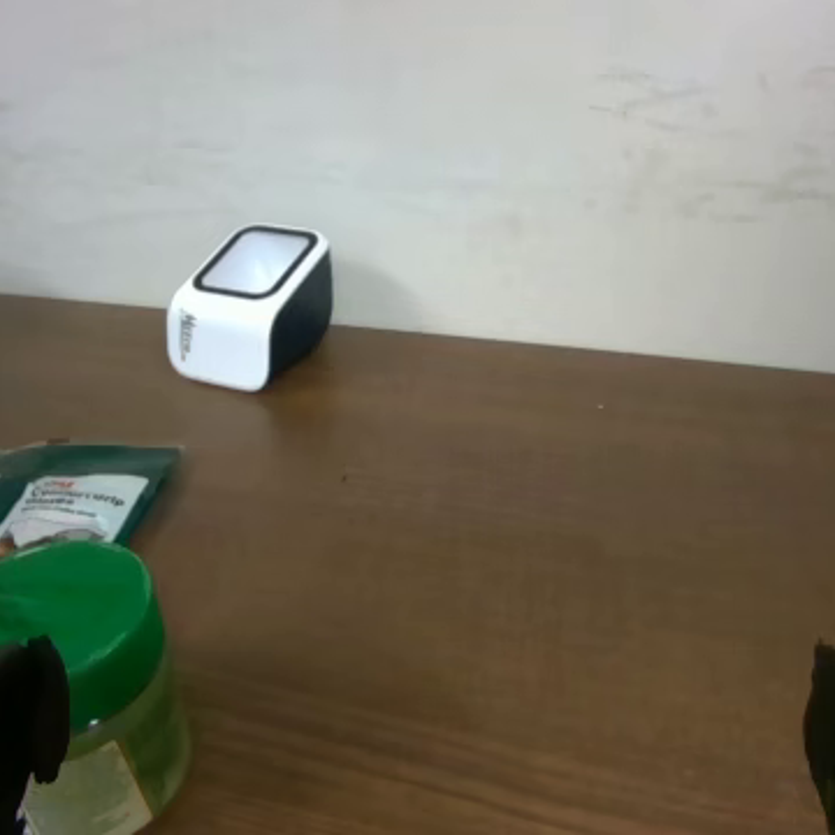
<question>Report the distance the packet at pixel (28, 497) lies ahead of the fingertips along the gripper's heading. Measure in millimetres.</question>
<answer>Along the tool axis, the packet at pixel (28, 497) sits beyond the tool tip by 271 millimetres.</answer>
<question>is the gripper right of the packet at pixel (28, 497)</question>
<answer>Yes</answer>
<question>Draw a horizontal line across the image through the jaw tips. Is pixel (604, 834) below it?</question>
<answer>Yes.</answer>
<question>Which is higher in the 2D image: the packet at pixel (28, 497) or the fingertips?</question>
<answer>The packet at pixel (28, 497) is higher in the 2D image.</answer>
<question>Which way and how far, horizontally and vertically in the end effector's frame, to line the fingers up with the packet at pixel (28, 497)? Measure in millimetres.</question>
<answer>In the end effector's frame, pointing the fingers straight at the packet at pixel (28, 497) calls for a shift of 208 millimetres left and 134 millimetres down.</answer>
